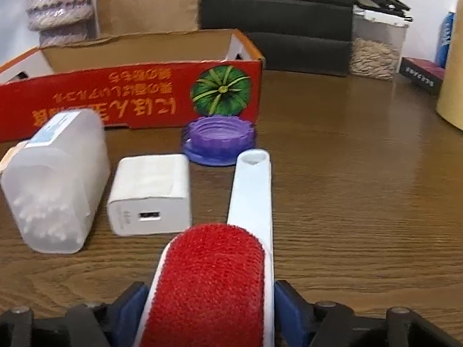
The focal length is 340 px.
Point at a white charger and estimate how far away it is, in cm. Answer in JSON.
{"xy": [149, 200], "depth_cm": 19.9}
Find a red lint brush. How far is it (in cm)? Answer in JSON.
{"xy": [205, 326], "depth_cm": 11.1}
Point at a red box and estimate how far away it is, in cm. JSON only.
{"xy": [162, 79], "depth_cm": 30.5}
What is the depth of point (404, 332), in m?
0.07
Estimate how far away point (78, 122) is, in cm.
20.4
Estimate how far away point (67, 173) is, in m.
0.17
